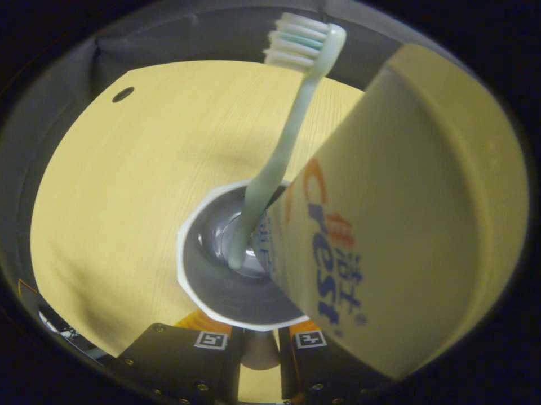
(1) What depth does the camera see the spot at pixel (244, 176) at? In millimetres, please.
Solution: Depth: 181 mm.
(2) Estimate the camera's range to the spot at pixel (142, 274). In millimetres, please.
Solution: That's 145 mm.
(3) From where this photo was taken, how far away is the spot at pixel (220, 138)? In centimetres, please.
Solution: 18.8 cm.
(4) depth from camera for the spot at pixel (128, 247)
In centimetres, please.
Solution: 14.9 cm from the camera.
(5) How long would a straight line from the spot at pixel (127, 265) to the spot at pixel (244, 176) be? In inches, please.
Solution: I get 7.0 in.
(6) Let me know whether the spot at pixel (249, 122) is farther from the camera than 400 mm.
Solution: No
